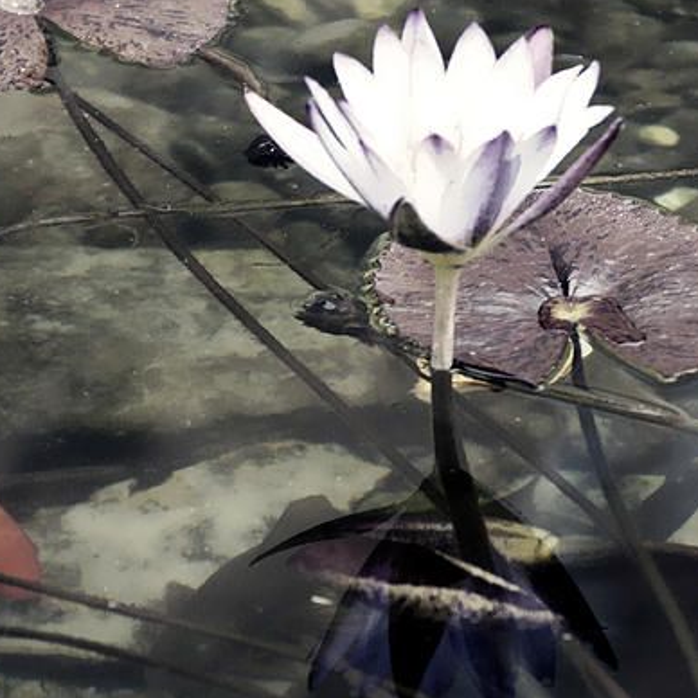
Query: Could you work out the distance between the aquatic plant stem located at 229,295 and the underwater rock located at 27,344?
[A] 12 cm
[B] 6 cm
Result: A
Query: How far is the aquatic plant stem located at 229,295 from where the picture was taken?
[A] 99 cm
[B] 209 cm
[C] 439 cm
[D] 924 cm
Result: A
